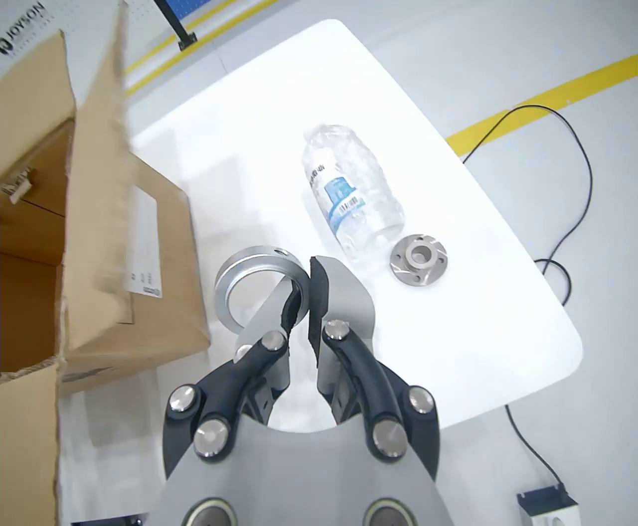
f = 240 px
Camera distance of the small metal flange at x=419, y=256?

24.9 centimetres

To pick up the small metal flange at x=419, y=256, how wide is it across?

5.6 centimetres

